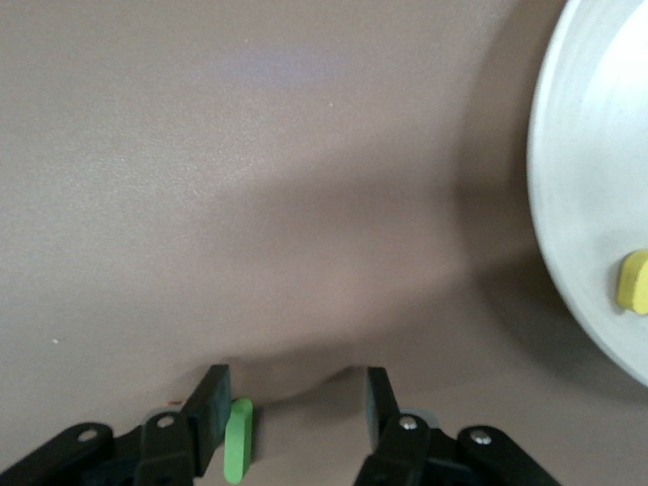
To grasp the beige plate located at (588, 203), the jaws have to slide right.
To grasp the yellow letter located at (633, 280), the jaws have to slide right.
